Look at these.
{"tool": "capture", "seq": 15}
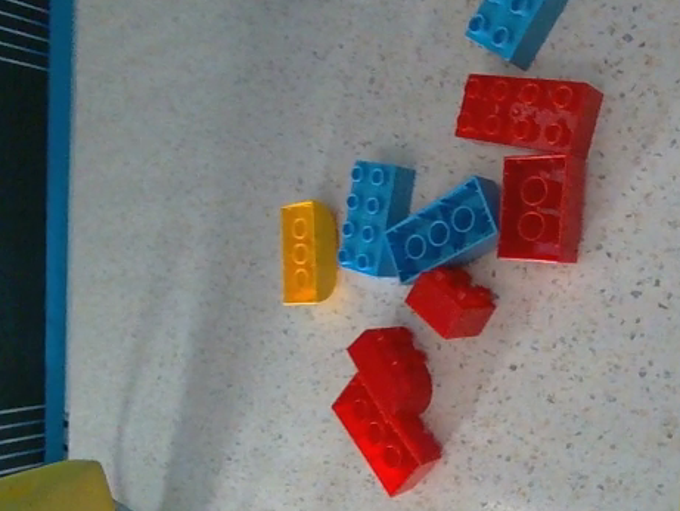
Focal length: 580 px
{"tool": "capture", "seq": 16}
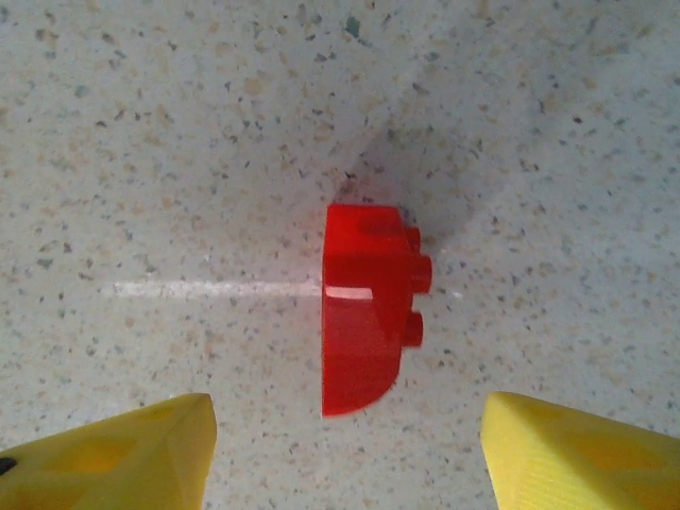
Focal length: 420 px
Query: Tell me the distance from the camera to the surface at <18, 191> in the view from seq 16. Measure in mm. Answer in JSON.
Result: {"answer_mm": 113}
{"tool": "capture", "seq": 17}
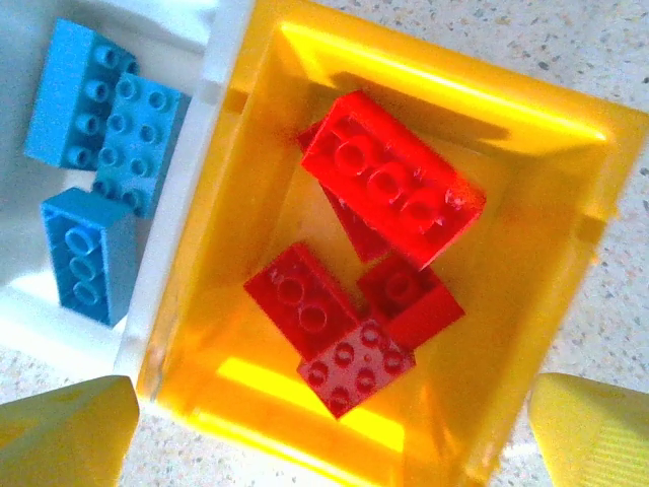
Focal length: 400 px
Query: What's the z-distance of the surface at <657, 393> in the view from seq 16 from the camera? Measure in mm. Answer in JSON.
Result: {"answer_mm": 146}
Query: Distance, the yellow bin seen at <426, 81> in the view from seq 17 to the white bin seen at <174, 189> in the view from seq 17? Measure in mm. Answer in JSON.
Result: {"answer_mm": 86}
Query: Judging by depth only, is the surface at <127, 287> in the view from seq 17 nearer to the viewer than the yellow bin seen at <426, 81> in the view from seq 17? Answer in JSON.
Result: {"answer": false}
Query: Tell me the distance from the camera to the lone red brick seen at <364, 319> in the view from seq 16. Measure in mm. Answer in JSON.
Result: {"answer_mm": 94}
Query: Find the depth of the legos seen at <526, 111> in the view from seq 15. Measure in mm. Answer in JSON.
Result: {"answer_mm": 261}
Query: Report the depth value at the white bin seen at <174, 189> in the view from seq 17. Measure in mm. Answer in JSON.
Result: {"answer_mm": 128}
